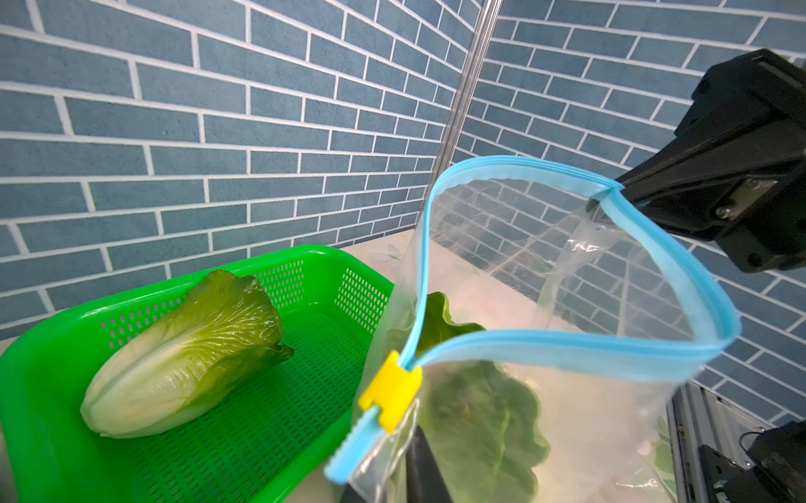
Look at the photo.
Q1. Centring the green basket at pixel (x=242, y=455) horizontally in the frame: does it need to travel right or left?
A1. right

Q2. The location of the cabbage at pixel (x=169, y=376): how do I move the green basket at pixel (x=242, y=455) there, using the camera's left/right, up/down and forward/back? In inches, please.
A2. 1.9 left; 3.5 up; 1.3 back

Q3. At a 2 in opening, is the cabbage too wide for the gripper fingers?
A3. Yes.

